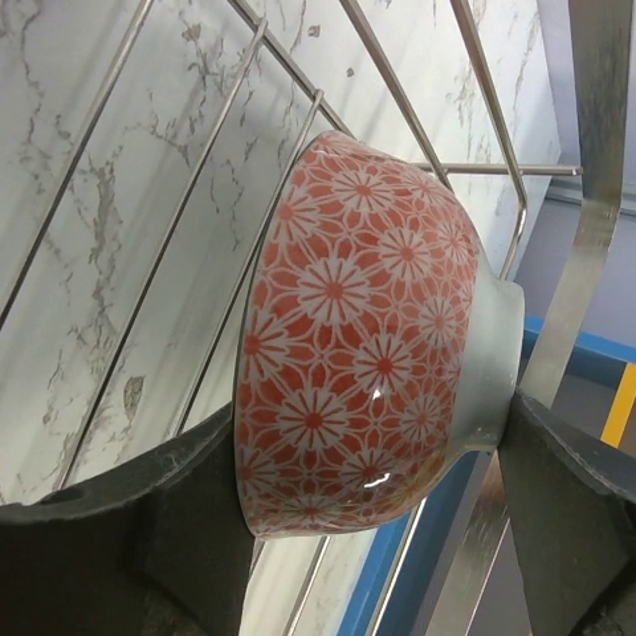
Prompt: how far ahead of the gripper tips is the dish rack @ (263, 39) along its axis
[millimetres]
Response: 91 mm

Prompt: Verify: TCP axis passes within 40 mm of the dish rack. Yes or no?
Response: no

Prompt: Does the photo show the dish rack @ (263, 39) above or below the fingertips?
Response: above

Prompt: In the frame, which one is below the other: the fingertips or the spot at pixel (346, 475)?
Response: the spot at pixel (346, 475)

